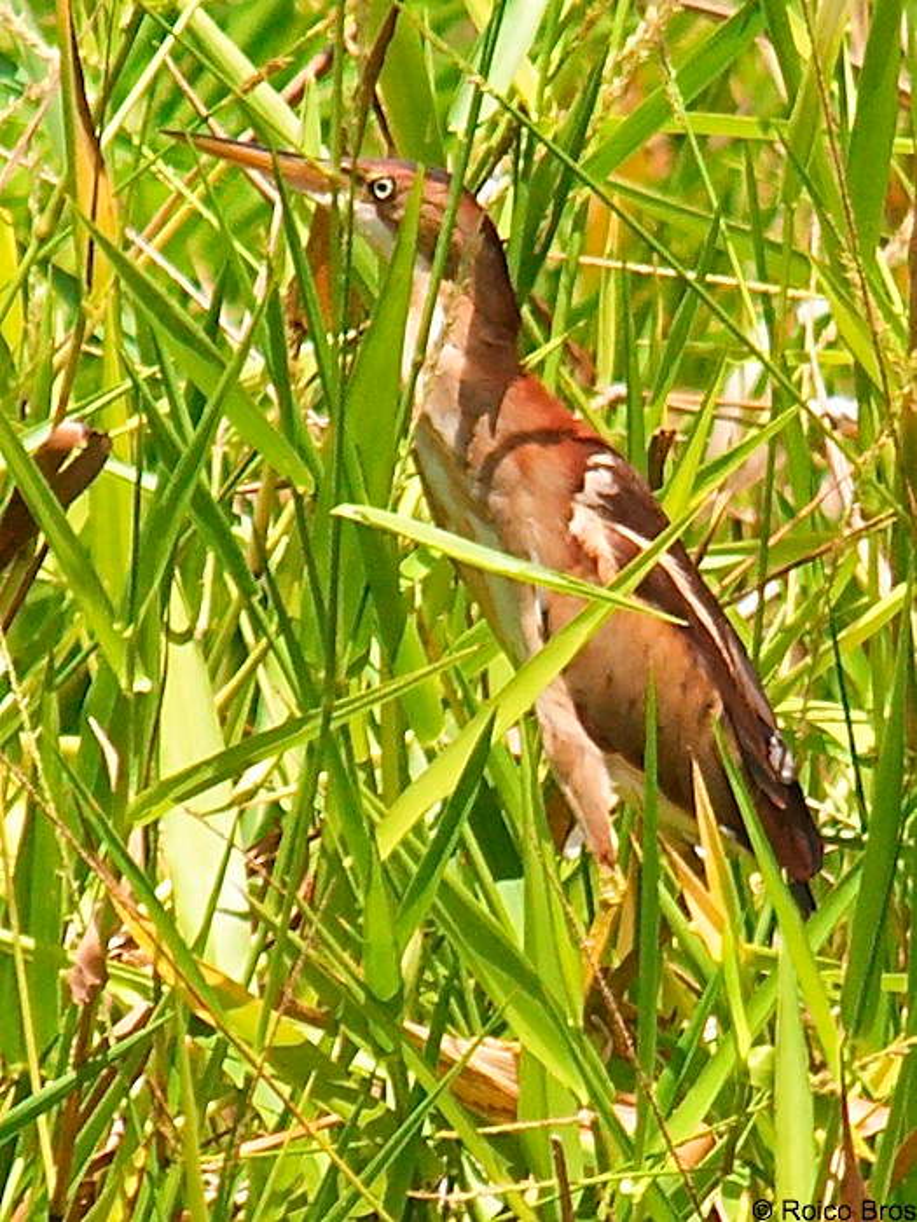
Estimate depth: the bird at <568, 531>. 96.8 cm
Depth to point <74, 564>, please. 73.1 cm
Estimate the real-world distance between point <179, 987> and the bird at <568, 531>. 28.1 cm
